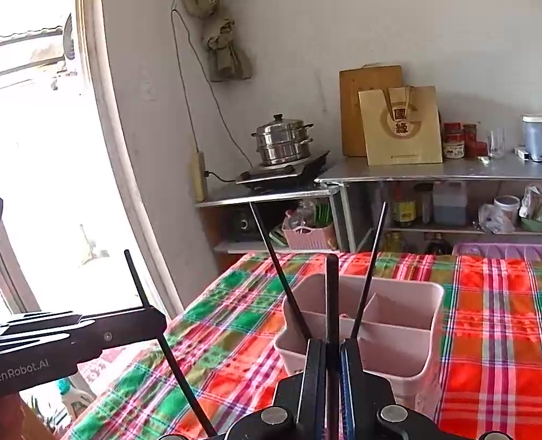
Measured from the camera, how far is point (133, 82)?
1.297m

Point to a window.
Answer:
(8, 119)

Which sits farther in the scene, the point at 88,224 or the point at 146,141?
the point at 88,224

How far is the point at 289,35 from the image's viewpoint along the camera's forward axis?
5.125 ft

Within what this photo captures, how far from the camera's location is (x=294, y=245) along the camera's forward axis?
4.740 ft

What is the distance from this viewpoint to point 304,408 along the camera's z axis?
0.078m

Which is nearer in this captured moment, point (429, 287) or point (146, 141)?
point (429, 287)

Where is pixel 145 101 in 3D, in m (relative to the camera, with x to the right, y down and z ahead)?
(-0.573, -0.538, 1.358)

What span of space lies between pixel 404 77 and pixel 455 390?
143.9cm

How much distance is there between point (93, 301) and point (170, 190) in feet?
5.660

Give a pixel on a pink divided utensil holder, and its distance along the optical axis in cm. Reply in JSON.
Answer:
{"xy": [417, 335], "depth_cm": 24.9}

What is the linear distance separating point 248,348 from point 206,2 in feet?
5.471

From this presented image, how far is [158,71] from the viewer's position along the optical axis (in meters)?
1.391

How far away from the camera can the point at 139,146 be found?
135.8 cm

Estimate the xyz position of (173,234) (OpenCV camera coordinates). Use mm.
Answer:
(-458, 57, 1519)

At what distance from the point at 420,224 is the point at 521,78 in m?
0.872

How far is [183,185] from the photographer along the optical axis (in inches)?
61.01

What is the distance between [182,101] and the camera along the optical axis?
1.514 metres

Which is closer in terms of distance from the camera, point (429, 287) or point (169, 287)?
point (429, 287)
